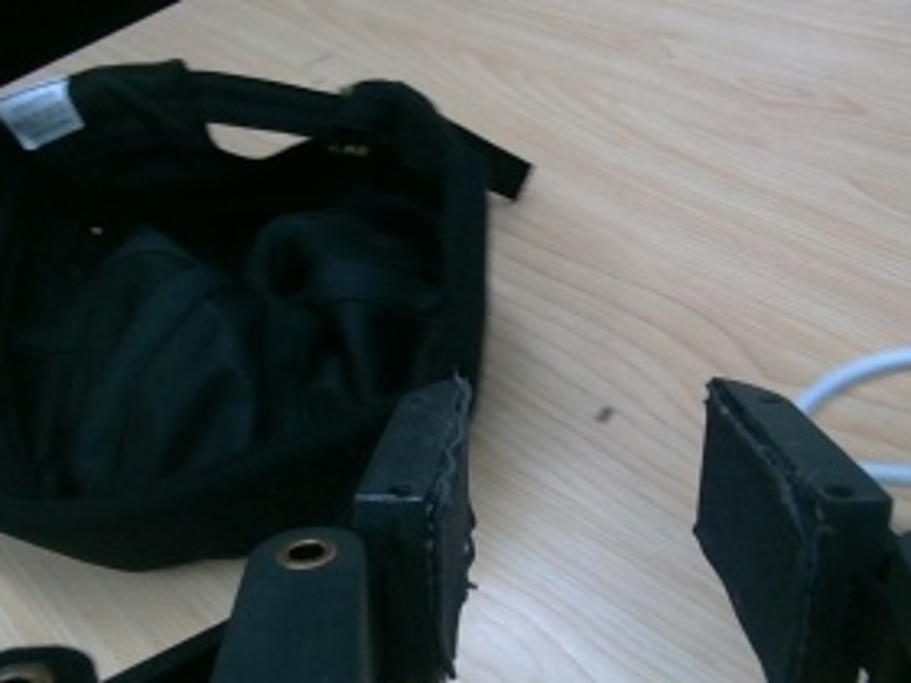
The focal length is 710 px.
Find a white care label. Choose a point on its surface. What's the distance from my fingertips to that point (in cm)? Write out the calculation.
Where the fingertips would meet: pixel (581, 431), depth ≈ 11.2 cm
White care label: pixel (40, 118), depth ≈ 24.0 cm
Forward = object depth - fingertip depth = 24.0 - 11.2 = 12.8 cm
Right of the fingertips ≈ -17.5 cm
Down from the fingertips ≈ -9.9 cm
Distance = √(forward² + right² + down²) = √(12.8² + (-17.5)² + (-9.9)²) = 23.8 cm
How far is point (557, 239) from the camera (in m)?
0.277
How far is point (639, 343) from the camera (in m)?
0.240
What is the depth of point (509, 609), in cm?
18.6
